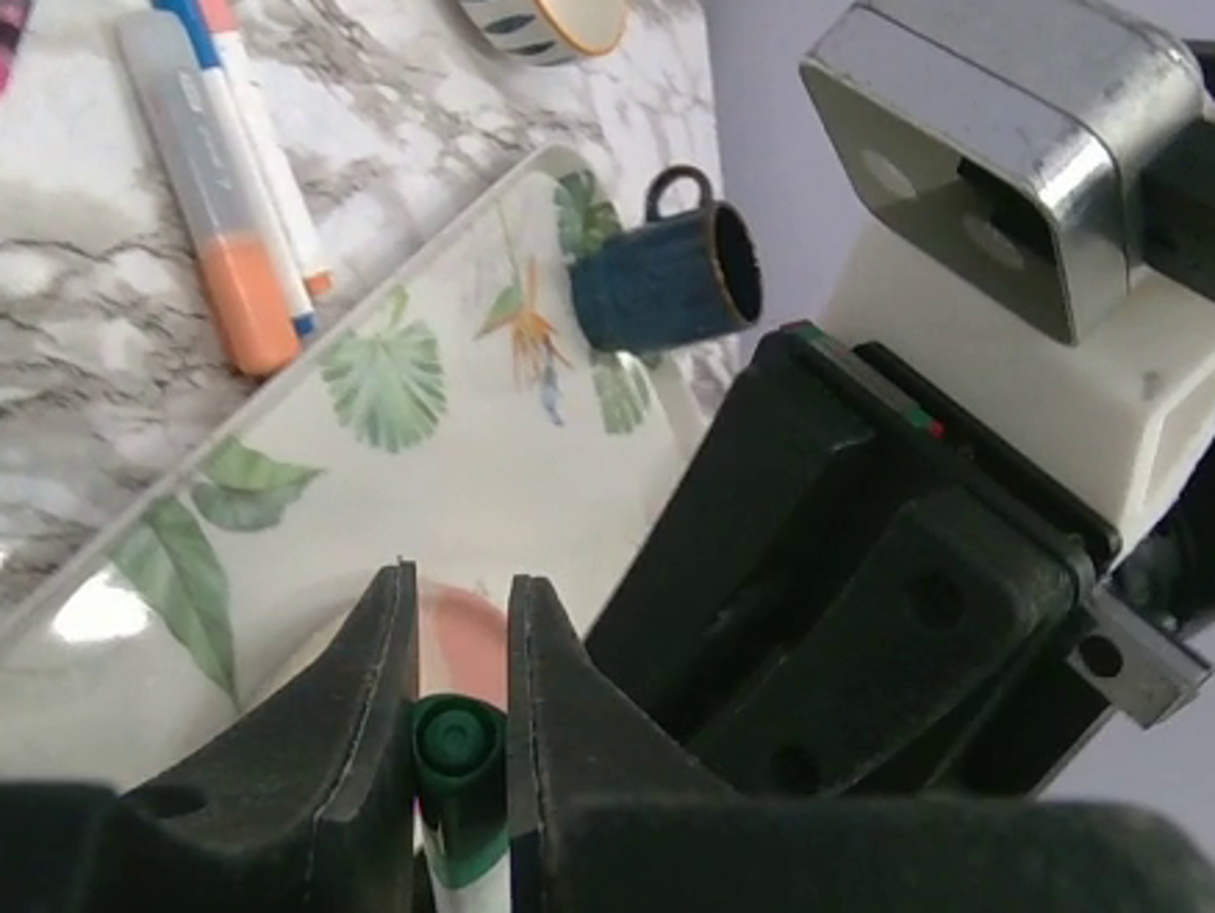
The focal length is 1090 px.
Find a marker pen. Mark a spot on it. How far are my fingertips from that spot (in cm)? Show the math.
Where the fingertips would meet: at (474, 605), depth ≈ 14.9 cm
Marker pen: at (245, 295), depth ≈ 34.8 cm
Ahead = object depth - fingertip depth = 34.8 - 14.9 = 19.9 cm
Right of the fingertips ≈ -8.2 cm
Down from the fingertips ≈ -7.4 cm
Straight-line distance = √(ahead² + right² + down²) = √(19.9² + (-8.2)² + (-7.4)²) = 22.8 cm
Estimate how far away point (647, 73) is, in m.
0.687
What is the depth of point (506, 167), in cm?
52.6
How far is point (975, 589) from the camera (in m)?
0.136
